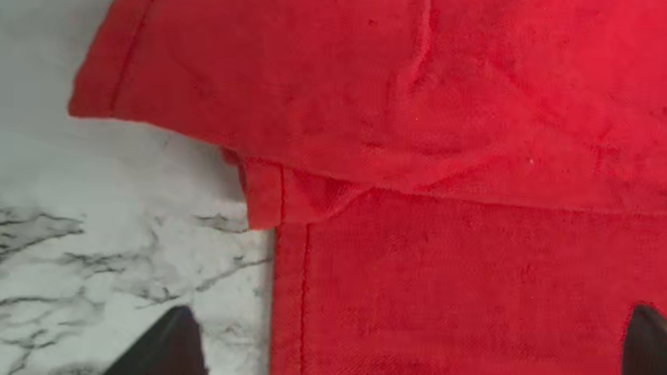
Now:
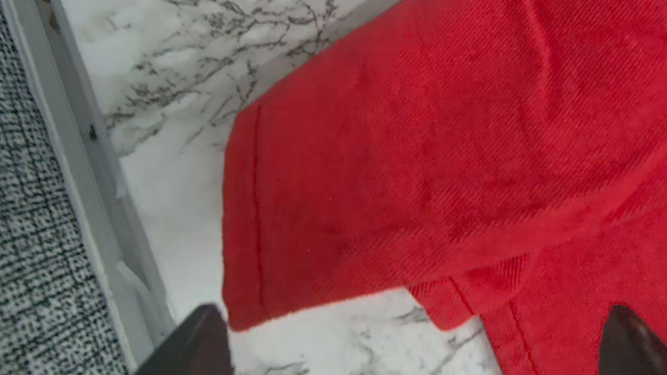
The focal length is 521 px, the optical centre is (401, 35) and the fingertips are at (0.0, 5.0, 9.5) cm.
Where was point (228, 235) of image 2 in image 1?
[103, 36]
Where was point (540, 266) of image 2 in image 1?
[352, 208]
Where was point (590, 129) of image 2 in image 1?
[435, 115]
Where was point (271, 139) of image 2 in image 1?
out of view
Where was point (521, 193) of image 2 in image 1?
[367, 132]
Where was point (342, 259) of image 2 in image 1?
[200, 101]
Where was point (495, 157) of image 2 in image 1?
[357, 99]
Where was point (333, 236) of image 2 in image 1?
[199, 82]
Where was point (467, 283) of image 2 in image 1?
[292, 183]
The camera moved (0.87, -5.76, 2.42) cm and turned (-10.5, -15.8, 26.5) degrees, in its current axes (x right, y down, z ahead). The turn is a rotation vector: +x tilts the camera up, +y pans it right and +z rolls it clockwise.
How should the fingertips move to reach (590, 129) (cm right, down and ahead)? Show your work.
In image 1: (435, 115)
Lens distortion: small
Without the rotation = (435, 115) rotated by (10.5, 15.8, -26.5) degrees = (592, -35)
Disparity in y = -35 - 129 = -164 px
Pixels from centre = -35 - 35 = -70 px
Depth = (focal length * move down - pixels from centre * move ahead) / disparity = (521 * (-5.76) - (-70) * 2.42) / (-164) = (-3000.96 - (-169.4)) / (-164) = -2831.56 / (-164) = 17.3 cm
Right of the camera: about 6.3 cm
Down from the camera: about 2.9 cm
Offset = (right, down, depth) - fingertips = (6.3, 2.9, 17.3) - (0.0, 5.0, 9.5) = (6.3, -2.1, 7.8) cm
If I closed now, would that point be between the fingertips? no
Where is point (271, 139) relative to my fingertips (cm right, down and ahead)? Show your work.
In image 1: out of view, so can't triangulate
Depth: about 17.7 cm
Right of the camera: about -4.4 cm
Down from the camera: about 3.3 cm
Offset = (right, down, depth) - fingertips = (-4.4, 3.3, 17.7) - (0.0, 5.0, 9.5) = (-4.4, -1.7, 8.2) cm
If I closed now, would that point be between the fingertips? no
